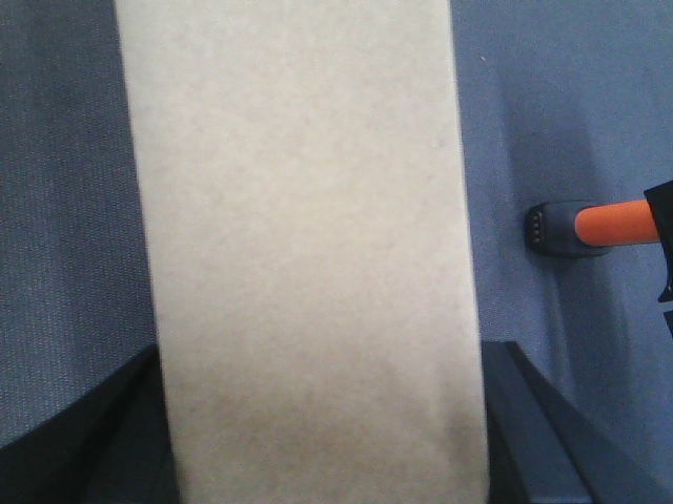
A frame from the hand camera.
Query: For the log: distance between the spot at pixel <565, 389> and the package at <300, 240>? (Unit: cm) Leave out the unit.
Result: 38
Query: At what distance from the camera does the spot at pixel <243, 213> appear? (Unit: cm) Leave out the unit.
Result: 8
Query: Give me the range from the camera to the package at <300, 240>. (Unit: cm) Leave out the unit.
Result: 8
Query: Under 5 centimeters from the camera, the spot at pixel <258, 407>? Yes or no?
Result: No
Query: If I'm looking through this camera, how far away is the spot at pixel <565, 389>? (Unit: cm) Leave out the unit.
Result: 39
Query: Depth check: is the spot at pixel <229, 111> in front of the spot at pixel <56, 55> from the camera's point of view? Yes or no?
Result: Yes
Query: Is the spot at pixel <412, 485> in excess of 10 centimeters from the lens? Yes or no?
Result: No
